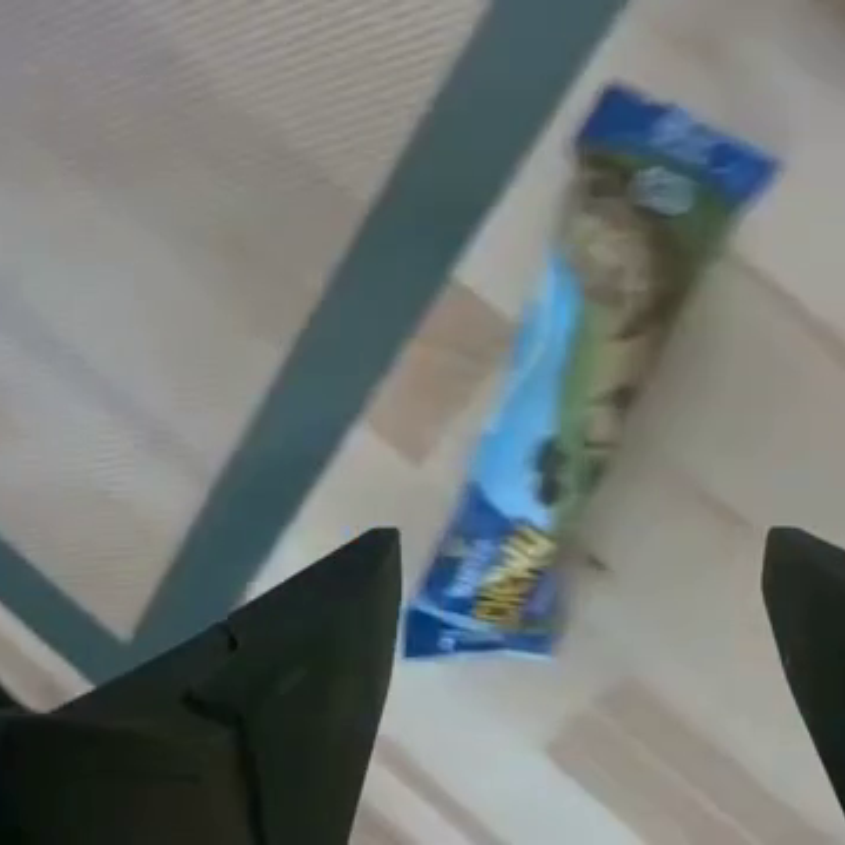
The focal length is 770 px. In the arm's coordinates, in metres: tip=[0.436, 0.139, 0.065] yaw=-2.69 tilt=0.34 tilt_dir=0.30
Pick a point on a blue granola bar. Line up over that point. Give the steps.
Blue granola bar: pixel (585, 379)
Where the gripper would land: (660, 419)
Offset right in the picture ≈ -0.014 m
Offset up in the picture ≈ 0.012 m
Picture right, in the arm's axes = (cos(yaw), sin(yaw)) = (cos(-2.69), sin(-2.69)) = (-0.900, -0.436)
Picture up, in the arm's axes = (-sin(yaw), cos(yaw)) = (0.436, -0.900)
Move = offset right · picture right + offset up · picture up = -0.014 · (-0.900, -0.436) + 0.012 · (0.436, -0.900) = (0.018, -0.005) m
Goal = tip + move = (0.436, 0.139) + (0.018, -0.005) = (0.454, 0.134) m
Distance to move = √(0.018² + (-0.005)²) = 0.019 m
Already lined up (within 0.02 m)? 0.019 < 0.02, so yes
